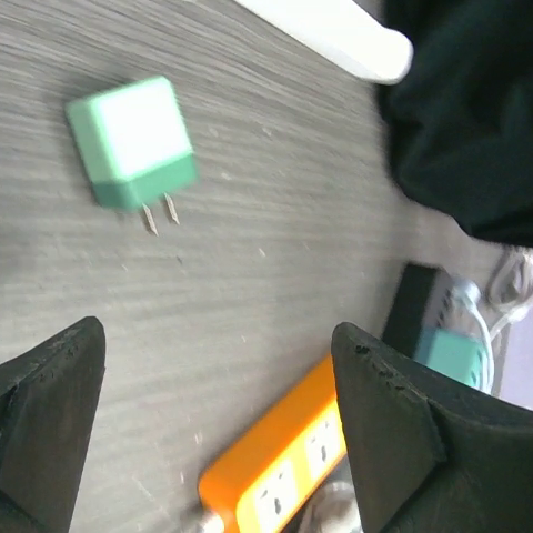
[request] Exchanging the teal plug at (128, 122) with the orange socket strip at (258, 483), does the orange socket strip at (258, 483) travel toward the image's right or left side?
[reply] Left.
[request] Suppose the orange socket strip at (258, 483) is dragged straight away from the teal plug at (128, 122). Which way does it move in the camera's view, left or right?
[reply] Right.
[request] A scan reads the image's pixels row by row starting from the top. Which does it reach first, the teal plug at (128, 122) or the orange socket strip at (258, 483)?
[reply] The teal plug.
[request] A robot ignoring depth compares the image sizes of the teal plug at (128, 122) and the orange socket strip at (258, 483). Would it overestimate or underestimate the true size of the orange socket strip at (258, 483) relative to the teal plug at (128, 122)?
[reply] Underestimate.
